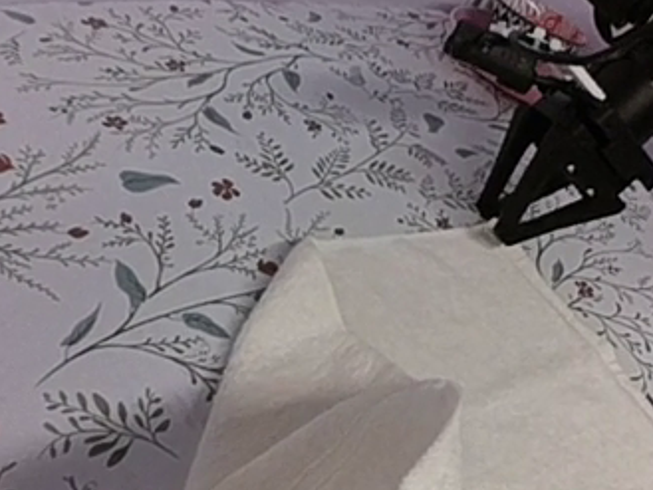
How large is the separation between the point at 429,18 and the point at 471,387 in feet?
1.678

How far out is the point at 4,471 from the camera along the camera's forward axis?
0.219 meters

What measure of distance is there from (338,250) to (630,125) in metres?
0.188

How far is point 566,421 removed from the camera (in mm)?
329

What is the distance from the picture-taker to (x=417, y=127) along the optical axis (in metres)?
0.512

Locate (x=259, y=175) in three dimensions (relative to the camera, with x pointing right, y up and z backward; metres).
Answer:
(-0.040, 0.041, -0.397)

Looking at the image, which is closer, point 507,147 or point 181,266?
point 181,266

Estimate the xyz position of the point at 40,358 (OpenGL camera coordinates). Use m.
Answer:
(-0.117, -0.045, -0.258)

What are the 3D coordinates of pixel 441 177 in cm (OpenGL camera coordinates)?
(8.1, 4.8, -47.0)

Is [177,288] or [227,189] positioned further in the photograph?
[227,189]

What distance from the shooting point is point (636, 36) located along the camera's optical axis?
36.7cm

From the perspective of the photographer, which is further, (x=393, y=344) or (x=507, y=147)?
(x=507, y=147)

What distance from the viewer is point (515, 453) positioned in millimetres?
302

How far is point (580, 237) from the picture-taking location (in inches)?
18.96

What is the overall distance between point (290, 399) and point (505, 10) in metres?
0.531

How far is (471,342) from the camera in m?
0.351

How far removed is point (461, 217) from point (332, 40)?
8.94 inches

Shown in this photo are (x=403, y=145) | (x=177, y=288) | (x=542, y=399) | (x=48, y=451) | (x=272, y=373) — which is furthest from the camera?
(x=403, y=145)

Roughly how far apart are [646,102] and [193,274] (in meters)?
0.275

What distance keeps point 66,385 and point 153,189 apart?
13.3cm

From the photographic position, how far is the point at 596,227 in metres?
0.501

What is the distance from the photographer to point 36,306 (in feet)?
0.906

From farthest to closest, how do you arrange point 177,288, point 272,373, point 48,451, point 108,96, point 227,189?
1. point 108,96
2. point 227,189
3. point 177,288
4. point 272,373
5. point 48,451
